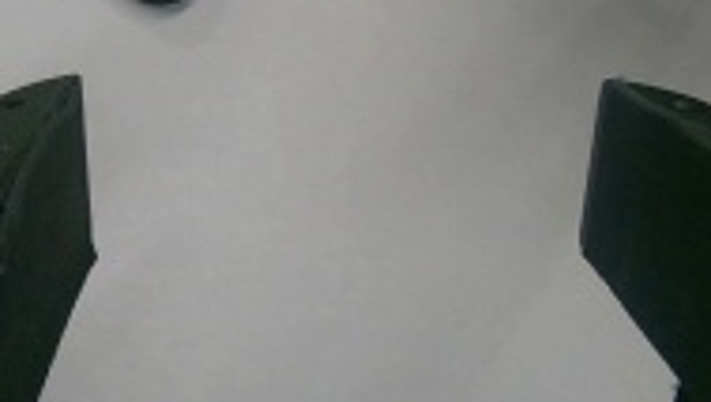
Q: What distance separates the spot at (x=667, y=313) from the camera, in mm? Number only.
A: 97
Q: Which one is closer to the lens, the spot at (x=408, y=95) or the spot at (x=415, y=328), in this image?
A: spot at (x=415, y=328)
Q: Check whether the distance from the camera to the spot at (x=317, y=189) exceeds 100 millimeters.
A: Yep.
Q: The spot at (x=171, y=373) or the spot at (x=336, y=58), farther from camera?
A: spot at (x=336, y=58)
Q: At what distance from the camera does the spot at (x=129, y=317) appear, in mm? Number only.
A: 172
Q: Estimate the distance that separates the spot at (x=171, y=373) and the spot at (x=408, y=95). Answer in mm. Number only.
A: 117
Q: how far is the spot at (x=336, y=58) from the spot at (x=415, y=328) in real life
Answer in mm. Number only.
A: 81
